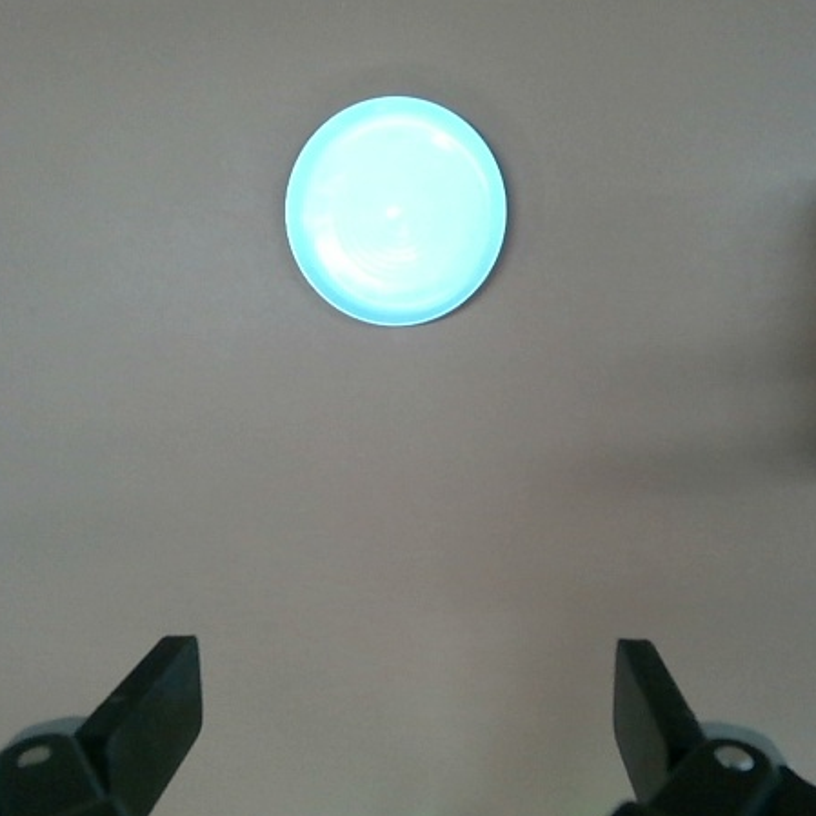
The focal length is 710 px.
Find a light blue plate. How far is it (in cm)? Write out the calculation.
Position in the image: (395, 206)
Edges: (396, 97), (396, 324)
Size in the image = 324 - 97 = 227 px
True size ~ 18.5 cm
Depth = focal length * true size / size in the image = 710 * 18.5 / 227 = 57.9 cm
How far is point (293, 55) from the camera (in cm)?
58.6
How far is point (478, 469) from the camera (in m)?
0.631
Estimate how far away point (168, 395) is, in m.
0.642
